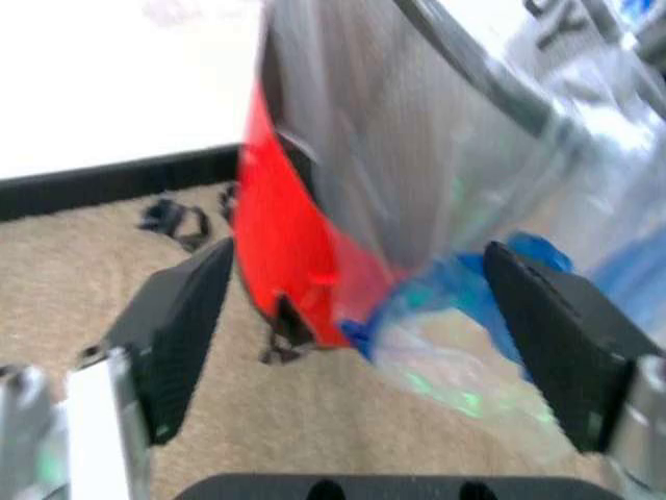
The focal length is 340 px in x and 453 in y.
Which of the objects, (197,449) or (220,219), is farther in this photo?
(220,219)

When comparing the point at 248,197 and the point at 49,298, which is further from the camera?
the point at 49,298

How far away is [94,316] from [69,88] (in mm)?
208

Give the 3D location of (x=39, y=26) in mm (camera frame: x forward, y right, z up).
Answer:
(355, -313, 182)

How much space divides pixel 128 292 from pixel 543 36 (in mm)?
488

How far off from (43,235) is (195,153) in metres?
0.216

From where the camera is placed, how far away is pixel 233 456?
355 millimetres

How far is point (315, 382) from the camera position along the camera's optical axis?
40.6cm

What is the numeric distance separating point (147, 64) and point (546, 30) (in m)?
0.427

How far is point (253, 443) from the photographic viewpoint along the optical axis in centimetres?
36.4

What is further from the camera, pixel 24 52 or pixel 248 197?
pixel 24 52

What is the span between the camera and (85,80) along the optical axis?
399 millimetres

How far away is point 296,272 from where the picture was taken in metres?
0.259

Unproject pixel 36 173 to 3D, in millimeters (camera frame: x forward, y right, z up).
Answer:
(440, -391, 80)

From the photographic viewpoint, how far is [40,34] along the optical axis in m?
0.359

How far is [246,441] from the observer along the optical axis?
36.5cm

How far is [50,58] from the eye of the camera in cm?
37.5
